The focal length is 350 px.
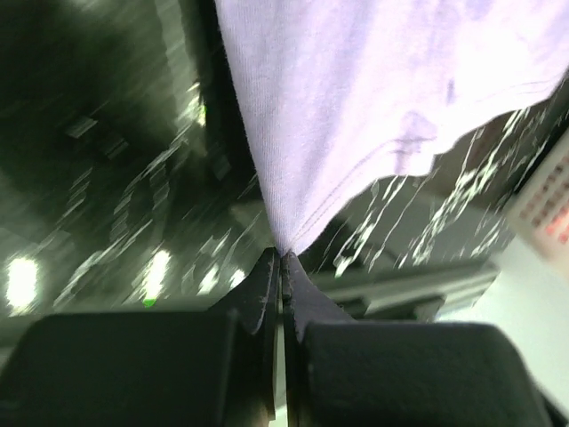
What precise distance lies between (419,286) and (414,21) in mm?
282

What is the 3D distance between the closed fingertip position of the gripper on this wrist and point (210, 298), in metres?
0.05

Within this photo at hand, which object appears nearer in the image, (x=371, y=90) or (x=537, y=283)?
(x=371, y=90)

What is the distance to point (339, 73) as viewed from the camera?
0.14 m

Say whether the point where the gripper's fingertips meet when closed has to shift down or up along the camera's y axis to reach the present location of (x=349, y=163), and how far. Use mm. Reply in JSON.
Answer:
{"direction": "up", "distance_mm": 45}

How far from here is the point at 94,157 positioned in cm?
10.8

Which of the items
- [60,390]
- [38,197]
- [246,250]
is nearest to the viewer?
[60,390]

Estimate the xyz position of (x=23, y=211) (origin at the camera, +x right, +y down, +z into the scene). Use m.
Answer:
(-0.080, -0.002, 0.105)

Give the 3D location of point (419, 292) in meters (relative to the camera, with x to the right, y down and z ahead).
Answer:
(0.145, 0.082, 0.375)

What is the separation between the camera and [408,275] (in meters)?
0.33

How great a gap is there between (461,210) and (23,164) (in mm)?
318

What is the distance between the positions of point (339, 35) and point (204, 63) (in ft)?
0.17

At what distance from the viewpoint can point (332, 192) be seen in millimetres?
168

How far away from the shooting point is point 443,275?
1.315 ft

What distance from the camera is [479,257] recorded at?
0.46 m

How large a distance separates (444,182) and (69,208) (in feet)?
0.79

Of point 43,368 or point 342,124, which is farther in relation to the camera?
point 342,124

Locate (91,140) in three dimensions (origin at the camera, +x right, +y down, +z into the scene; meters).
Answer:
(-0.059, -0.023, 0.105)

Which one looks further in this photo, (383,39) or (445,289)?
(445,289)

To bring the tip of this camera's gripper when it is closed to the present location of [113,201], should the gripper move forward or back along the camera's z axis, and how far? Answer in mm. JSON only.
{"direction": "back", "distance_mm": 30}

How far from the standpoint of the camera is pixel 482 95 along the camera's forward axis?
0.694ft

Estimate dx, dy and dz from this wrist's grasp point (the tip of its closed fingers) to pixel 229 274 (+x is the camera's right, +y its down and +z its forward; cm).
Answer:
(-2.7, 1.0, 2.8)

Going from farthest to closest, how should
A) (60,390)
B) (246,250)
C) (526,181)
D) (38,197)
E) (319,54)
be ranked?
(526,181) > (246,250) > (319,54) > (38,197) > (60,390)

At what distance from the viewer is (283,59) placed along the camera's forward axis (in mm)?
118

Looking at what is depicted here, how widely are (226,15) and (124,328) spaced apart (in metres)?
0.10

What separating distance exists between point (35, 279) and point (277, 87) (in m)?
0.11

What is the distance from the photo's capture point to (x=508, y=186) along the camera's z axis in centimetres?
35.0
